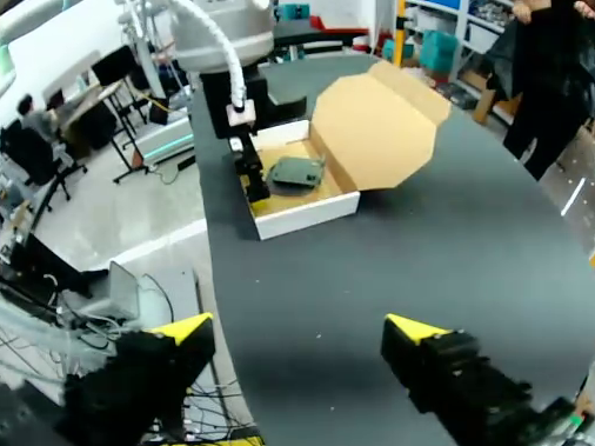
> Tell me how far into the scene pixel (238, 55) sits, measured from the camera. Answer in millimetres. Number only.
171
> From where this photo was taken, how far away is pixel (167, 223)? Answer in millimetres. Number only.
1355
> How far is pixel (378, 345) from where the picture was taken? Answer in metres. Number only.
0.245
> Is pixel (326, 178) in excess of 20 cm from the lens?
Yes
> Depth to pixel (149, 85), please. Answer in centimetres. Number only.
145.1
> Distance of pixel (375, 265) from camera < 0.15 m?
No
